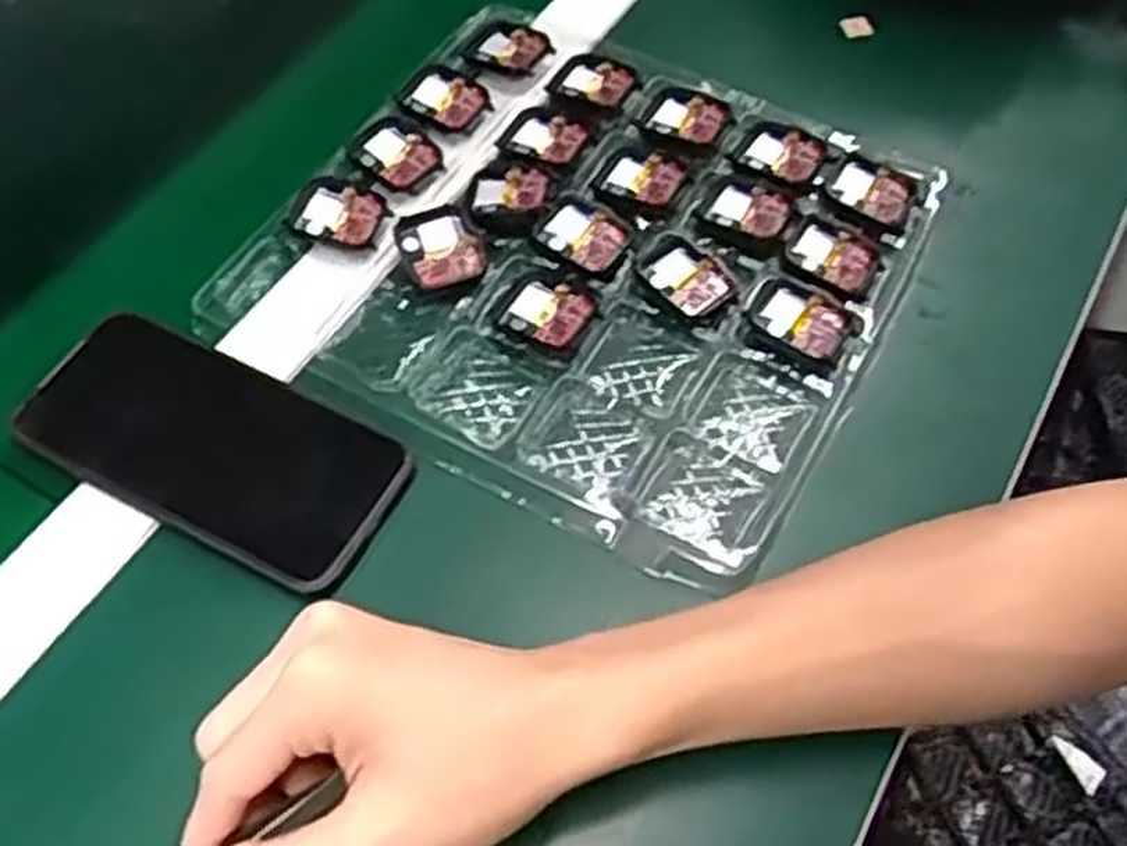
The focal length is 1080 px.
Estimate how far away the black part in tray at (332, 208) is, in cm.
52.4
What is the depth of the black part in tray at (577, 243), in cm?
51.4
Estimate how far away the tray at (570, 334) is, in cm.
52.0
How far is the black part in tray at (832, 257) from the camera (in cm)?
51.4
